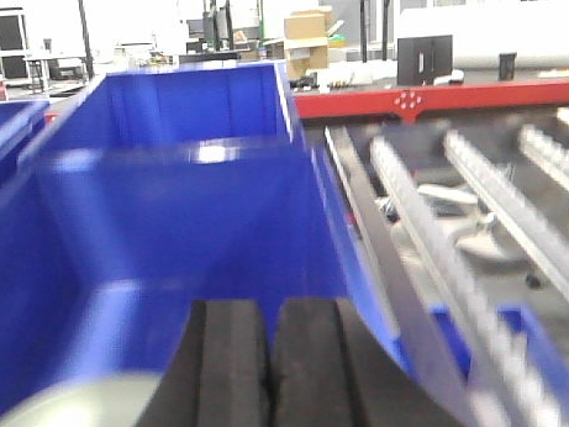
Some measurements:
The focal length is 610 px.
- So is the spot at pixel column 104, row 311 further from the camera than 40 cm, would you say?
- yes
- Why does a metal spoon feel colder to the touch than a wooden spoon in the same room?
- Metal conducts heat away from the hand more quickly than wood does.
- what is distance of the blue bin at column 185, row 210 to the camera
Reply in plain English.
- The picture puts the blue bin at column 185, row 210 at a depth of 72.7 cm.
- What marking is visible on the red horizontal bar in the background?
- A cluster of small pale shapes
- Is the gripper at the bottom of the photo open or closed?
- The gripper appears to be closed, as its dark fingers are close together.
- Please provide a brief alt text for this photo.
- A dark gripper is positioned over a deep blue bin, with metal rails to the right and a cluttered workspace behind.
